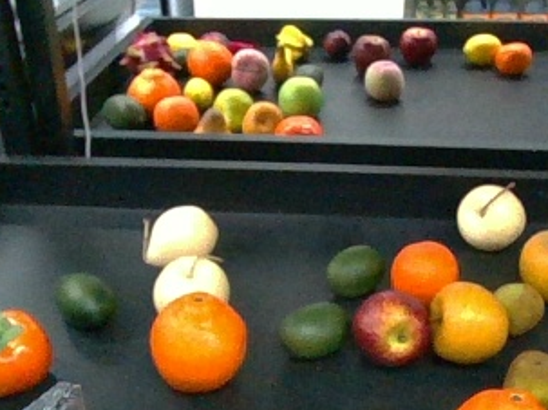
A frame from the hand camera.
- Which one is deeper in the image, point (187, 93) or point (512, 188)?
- Point (187, 93)
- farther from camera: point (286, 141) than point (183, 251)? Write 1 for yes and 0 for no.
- 1
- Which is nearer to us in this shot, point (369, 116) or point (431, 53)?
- Point (369, 116)
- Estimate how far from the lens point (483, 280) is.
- About 0.93 m
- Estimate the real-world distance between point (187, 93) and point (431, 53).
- About 0.65 m
